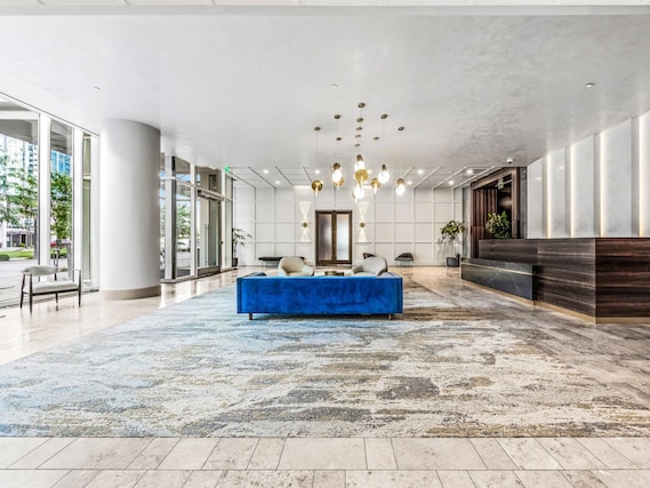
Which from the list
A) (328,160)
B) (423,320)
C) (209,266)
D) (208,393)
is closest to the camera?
(208,393)

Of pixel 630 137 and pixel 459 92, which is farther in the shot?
pixel 630 137

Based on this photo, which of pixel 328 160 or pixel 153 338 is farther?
pixel 328 160

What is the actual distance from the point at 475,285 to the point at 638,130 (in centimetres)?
460

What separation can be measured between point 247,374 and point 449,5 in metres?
4.04

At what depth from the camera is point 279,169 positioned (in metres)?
11.4

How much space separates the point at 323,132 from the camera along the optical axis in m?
7.35

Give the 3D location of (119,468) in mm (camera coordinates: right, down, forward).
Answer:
(-1078, 1176, 1862)

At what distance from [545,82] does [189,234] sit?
9.91 meters

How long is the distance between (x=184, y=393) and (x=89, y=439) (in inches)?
26.1

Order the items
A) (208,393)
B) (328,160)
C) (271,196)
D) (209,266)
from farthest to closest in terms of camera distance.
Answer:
1. (271,196)
2. (209,266)
3. (328,160)
4. (208,393)

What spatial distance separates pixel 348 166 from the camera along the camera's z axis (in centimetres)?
1055

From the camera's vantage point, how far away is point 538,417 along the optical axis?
2.23m

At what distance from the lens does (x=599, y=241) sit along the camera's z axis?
472 centimetres

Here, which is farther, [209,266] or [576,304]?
[209,266]

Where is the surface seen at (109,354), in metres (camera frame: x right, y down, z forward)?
(-2.22, 1.14, 3.66)

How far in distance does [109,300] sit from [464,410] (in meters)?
6.86

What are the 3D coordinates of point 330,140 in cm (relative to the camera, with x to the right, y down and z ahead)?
(14, -239, 793)

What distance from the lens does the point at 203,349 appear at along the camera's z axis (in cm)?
381

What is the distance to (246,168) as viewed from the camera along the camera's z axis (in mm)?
11344

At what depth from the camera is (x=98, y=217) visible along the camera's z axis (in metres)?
8.12

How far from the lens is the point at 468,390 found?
2.66 meters

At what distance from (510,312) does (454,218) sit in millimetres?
10083
